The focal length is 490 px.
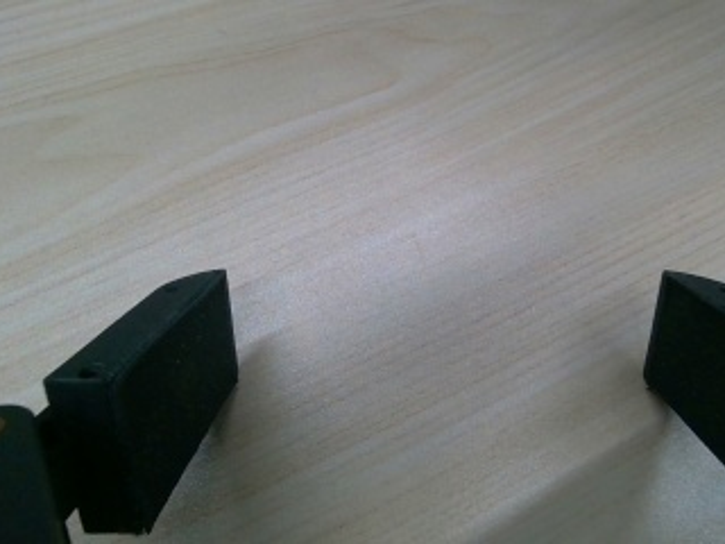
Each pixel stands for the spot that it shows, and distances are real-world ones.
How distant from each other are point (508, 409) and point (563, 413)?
0.011 meters

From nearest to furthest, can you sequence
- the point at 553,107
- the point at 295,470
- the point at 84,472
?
the point at 84,472, the point at 295,470, the point at 553,107

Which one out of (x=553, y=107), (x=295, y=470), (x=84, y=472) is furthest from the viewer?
(x=553, y=107)

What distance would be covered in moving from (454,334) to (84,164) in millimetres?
98

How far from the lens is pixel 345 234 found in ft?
0.369

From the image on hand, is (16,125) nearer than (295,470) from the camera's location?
No

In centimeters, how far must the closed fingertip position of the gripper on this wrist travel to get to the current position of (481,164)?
3.7

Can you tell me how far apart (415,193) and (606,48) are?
8.0 centimetres

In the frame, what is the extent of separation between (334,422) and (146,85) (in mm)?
105

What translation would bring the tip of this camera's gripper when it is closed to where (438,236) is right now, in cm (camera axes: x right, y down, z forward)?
(-0.1, -1.6, -0.1)

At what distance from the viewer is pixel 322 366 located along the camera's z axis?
9.9 cm

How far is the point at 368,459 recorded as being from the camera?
9.1 cm

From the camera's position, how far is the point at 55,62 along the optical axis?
0.475 feet

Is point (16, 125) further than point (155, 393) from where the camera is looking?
Yes

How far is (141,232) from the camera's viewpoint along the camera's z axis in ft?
0.376

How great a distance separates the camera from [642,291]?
4.05 inches

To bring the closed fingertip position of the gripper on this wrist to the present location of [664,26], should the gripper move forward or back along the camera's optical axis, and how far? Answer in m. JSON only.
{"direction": "forward", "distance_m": 0.032}

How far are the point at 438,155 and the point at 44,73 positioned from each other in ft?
0.368

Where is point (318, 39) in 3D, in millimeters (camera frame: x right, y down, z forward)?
(-13, -67, 143)

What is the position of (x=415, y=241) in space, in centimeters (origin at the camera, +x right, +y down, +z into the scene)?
(1.2, -0.7, 11.1)

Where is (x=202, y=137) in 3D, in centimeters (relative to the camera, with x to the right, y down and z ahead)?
(-4.0, -3.4, 12.7)

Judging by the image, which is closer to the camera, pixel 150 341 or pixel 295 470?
pixel 150 341

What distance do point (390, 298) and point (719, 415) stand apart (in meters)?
0.061

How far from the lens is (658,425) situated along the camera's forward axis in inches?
3.51

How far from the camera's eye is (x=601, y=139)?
0.405 ft

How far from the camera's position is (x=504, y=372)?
0.097 meters

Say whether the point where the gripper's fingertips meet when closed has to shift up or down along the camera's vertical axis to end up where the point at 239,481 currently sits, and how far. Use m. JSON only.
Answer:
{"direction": "down", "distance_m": 0.030}
